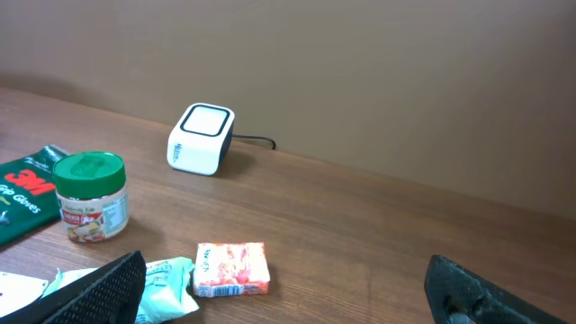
Robot, how far forward along the gripper's pointing direction is the teal packet at (166, 302) from your fingertips? (Unit: centimeters) Format: JSON
Answer:
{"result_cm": 9.5}
How far is the fingertip position from the small container at (88, 171)? (Unit: centimeters) Format: JSON
Answer:
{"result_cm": 29.3}
Left/right offset of the red packet at (230, 271) with respect to the end effector? (Unit: centimeters) Format: JSON Use signs: + is left.
Answer:
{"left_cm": 5.5}
What would it take, sideways and vertically, for the arm to point at the teal packet at (166, 302)? (Unit: centimeters) Format: JSON Count left and down as positive.
Answer:
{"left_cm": 9.7, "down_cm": 13.2}
How far is the red packet at (230, 271) from me, looking through this camera? (Unit: centimeters) Format: JSON
Answer:
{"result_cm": 28.7}
